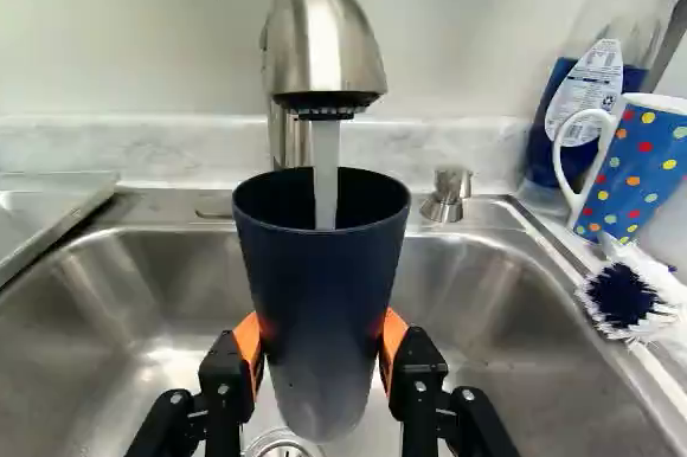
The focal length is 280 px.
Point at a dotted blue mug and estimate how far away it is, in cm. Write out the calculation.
Position in the image: (637, 167)
Edges: (619, 98), (619, 239)
Size in the image = 239 - 98 = 141 px
Physical size: about 14.3 cm
Depth = focal length * physical size / size in the image = 280 * 14.3 / 141 = 28.4 cm
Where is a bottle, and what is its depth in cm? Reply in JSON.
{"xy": [607, 57], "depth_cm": 27.5}
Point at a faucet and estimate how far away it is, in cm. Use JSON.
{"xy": [322, 57], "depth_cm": 10.7}
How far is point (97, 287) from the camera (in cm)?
34.9
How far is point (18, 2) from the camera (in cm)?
32.0
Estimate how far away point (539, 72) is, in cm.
35.6
